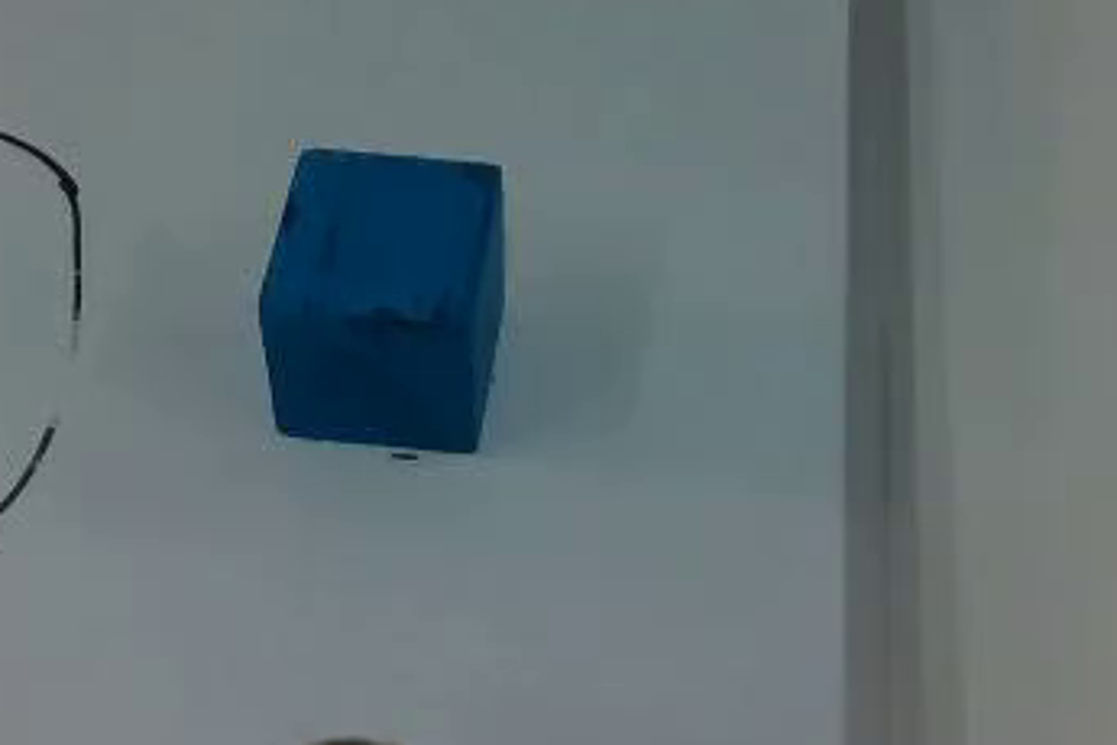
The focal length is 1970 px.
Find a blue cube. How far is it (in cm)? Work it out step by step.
Position in the image: (383, 280)
Edges: (367, 442), (396, 158)
Size in the image = √((396 − 367)² + (442 − 158)²) = 285 px
Actual size ≈ 6.6 cm
Distance from the camera = focal length × actual size / size in the image = 1970 × 6.6 / 285 = 45.6 cm
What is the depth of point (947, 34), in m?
0.558
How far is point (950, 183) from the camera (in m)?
0.521
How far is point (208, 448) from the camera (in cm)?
46.9
